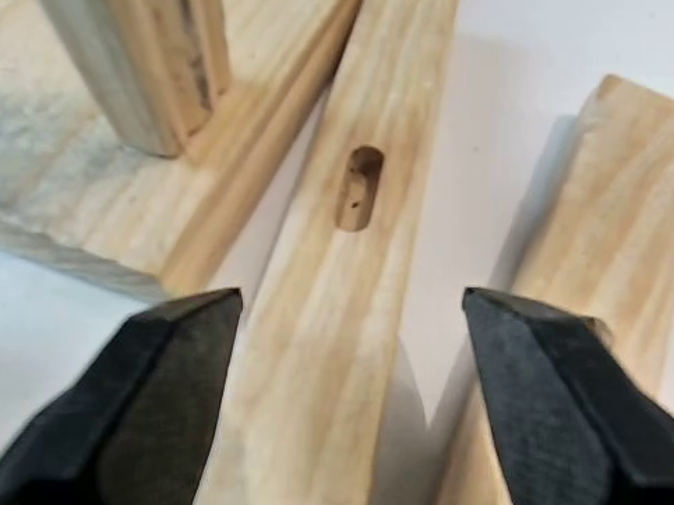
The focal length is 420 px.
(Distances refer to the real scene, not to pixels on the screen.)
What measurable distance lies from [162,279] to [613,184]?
5.18 inches

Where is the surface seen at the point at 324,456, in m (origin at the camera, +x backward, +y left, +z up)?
(-0.092, 0.003, -0.046)

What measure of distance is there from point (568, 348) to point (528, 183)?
0.105 m

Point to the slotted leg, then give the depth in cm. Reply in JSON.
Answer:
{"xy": [334, 324], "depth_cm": 10.8}

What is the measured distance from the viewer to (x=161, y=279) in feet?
0.351

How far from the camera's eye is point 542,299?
0.111 metres

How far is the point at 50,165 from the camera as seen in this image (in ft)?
0.387

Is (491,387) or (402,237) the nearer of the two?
(491,387)

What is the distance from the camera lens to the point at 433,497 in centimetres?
10.0

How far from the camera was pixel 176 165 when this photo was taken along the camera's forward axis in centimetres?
12.1

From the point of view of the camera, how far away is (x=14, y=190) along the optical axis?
11.3 cm

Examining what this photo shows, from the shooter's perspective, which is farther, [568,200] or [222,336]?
[568,200]

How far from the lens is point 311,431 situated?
9.4 centimetres

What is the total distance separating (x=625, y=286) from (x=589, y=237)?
16 millimetres

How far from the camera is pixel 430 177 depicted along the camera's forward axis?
154 millimetres

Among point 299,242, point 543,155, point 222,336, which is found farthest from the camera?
point 543,155

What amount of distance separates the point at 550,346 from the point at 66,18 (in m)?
0.109

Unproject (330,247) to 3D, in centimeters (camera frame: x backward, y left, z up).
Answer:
(-11.9, 0.2, 0.1)
